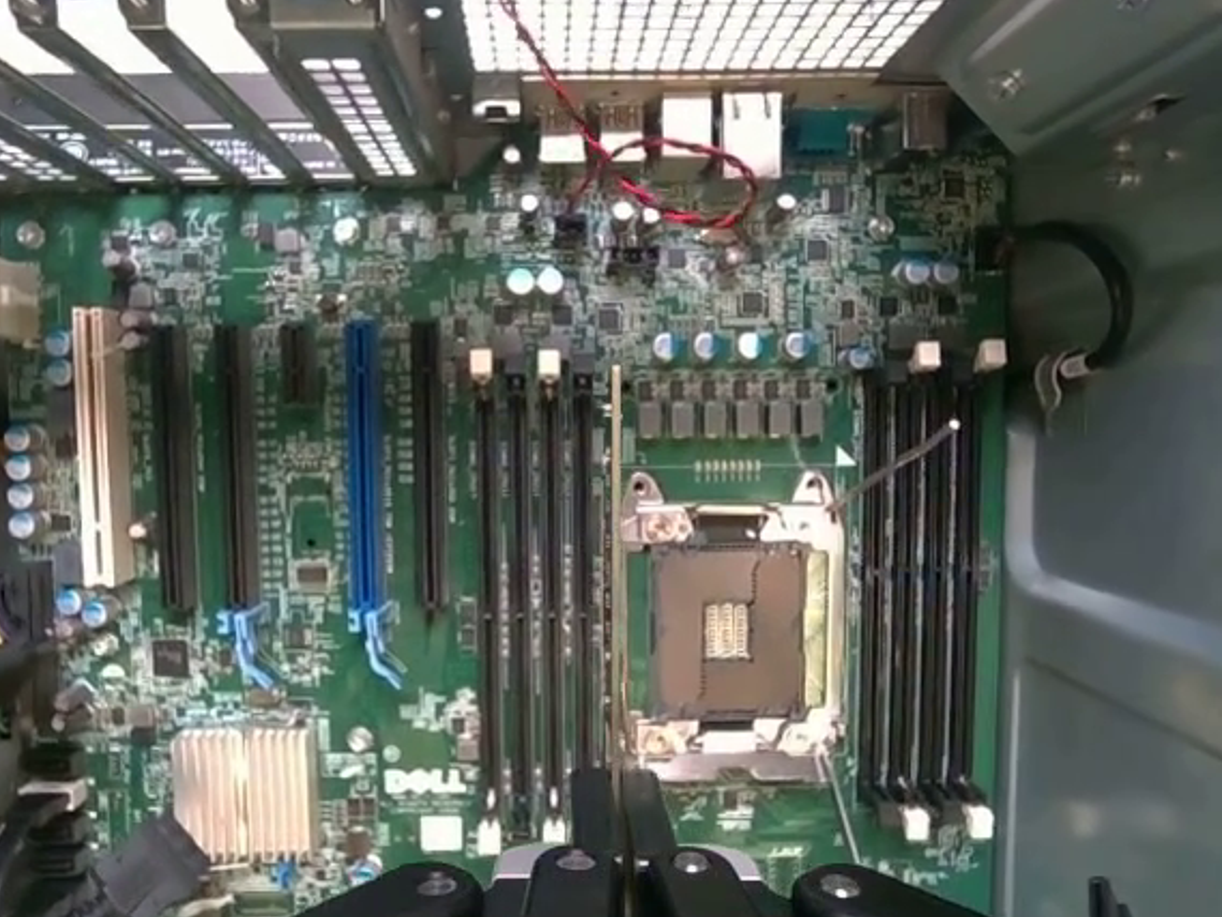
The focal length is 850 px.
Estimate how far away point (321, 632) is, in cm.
28.0
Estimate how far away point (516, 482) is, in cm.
27.2
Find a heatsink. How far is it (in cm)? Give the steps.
Location: (245, 784)
Edge pixels: (172, 798), (315, 792)
Apparent span = sqrt((315 - 172)**2 + (798 - 792)**2) = 143 px
Actual span ~ 4.8 cm
Distance = focal length * actual span / apparent span = 850 * 4.8 / 143 = 28.5 cm
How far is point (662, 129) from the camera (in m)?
0.244
